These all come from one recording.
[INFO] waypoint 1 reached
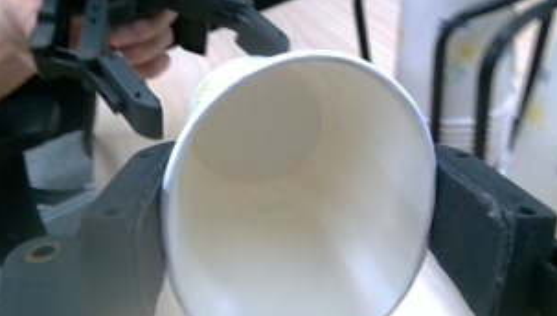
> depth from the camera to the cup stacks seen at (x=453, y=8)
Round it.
roughly 0.19 m
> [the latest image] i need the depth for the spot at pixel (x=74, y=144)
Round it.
roughly 1.48 m
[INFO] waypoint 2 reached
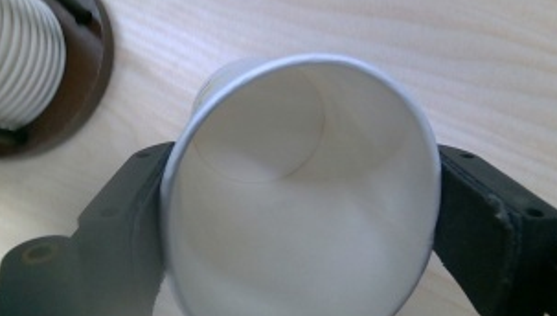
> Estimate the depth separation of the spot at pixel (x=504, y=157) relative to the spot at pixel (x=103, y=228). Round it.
roughly 0.12 m
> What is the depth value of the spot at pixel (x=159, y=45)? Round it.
roughly 0.19 m
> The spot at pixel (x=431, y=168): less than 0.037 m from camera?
nope
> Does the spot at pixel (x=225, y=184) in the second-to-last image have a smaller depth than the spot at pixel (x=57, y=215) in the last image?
yep
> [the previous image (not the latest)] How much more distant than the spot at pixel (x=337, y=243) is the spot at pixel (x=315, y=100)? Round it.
roughly 0.02 m
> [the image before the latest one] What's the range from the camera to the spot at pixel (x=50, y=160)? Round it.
roughly 1.44 m
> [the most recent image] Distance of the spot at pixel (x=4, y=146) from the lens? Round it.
roughly 0.18 m
